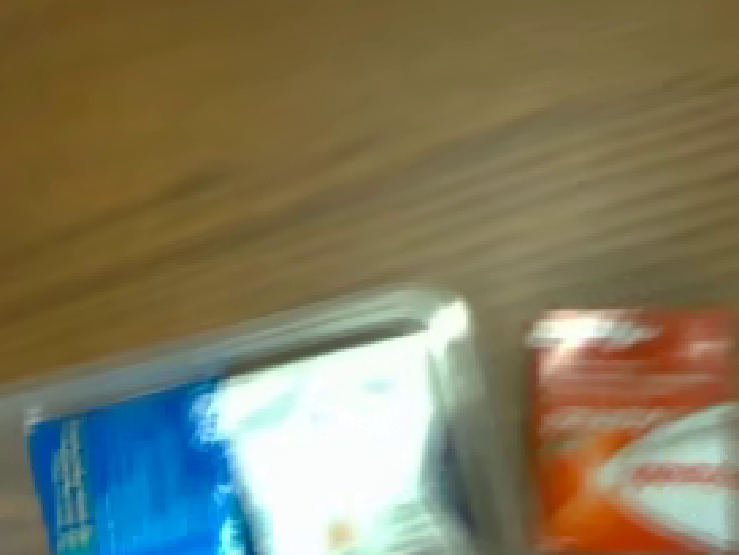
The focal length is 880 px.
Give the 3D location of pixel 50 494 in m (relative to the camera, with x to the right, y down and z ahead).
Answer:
(-0.122, 0.083, 0.344)

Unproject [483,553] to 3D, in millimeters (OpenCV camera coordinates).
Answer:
(45, 109, 351)

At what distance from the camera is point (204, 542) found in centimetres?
32.8

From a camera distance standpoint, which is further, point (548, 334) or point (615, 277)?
point (615, 277)

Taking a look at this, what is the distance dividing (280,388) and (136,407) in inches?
2.40

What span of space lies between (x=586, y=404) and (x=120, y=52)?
0.255 metres

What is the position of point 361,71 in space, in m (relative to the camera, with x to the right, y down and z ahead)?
(-0.003, -0.089, 0.378)

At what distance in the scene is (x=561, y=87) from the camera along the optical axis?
362 mm

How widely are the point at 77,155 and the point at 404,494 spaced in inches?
8.34

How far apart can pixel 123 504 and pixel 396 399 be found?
113 mm

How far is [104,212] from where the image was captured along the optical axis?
392 mm

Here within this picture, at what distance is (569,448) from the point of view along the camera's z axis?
319 millimetres

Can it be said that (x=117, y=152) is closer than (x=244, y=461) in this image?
No

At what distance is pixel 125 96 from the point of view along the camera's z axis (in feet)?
1.298

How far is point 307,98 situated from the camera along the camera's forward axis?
1.250 ft

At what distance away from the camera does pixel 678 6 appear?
0.357m

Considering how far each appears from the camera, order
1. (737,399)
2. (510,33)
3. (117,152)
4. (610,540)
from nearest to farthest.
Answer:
(610,540) < (737,399) < (510,33) < (117,152)

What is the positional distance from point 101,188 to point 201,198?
1.86 inches

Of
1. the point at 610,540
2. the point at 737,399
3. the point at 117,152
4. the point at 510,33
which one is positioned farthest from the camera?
the point at 117,152

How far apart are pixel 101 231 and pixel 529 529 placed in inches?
8.71

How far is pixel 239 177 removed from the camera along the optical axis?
38.3 cm

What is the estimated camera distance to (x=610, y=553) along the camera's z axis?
1.123ft

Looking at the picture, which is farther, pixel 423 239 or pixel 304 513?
pixel 423 239
